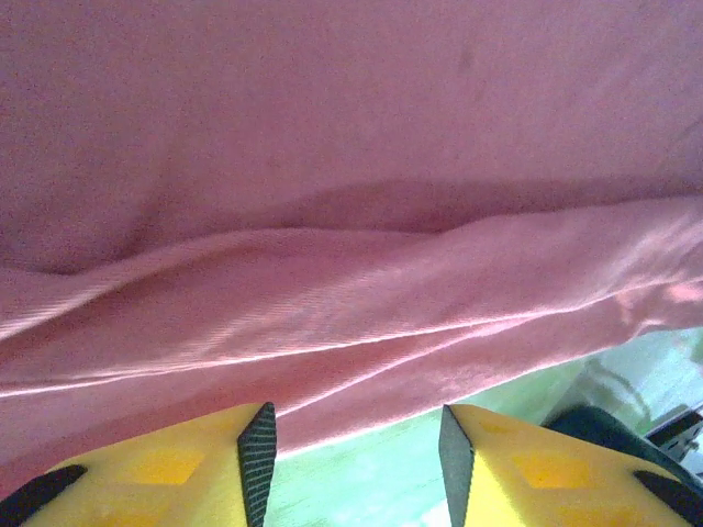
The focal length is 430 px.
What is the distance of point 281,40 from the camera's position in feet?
0.325

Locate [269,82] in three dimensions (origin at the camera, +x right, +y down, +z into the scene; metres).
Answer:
(-0.019, -0.043, 0.102)

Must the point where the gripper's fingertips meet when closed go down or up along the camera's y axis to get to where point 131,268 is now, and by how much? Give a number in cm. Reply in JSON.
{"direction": "up", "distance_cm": 2.8}

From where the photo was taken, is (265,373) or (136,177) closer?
(136,177)

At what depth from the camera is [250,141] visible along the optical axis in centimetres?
10.7

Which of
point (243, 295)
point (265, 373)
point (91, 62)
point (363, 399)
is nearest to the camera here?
point (91, 62)

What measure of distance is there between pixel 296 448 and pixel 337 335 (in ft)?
0.199

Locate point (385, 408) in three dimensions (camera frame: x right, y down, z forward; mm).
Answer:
(14, 62, 183)

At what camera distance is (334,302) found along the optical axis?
132 millimetres

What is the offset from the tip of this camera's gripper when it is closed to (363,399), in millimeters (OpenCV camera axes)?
(4, 25, 78)

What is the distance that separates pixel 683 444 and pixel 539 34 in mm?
444

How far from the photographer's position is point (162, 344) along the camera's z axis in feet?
0.391

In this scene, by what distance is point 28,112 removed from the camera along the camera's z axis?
84 mm

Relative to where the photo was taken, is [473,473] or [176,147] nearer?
[473,473]

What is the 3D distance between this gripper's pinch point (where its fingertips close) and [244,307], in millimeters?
44

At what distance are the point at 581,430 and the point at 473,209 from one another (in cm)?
17.9

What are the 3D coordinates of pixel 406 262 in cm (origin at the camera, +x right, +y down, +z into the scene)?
(1.8, 0.0, 14.3)

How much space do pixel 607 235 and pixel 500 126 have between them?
3.19 inches

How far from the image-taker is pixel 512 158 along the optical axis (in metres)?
0.149

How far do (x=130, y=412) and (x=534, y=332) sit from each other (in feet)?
0.572

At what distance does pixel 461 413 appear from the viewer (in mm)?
87

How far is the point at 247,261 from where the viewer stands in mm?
119

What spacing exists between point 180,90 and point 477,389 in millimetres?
173

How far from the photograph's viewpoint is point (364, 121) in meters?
0.117

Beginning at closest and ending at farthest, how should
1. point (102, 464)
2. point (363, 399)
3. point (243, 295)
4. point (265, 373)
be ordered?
point (102, 464) < point (243, 295) < point (265, 373) < point (363, 399)

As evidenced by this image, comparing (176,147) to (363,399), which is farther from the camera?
(363,399)

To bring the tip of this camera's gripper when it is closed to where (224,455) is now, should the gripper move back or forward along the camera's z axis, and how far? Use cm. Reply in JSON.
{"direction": "back", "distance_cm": 2.6}
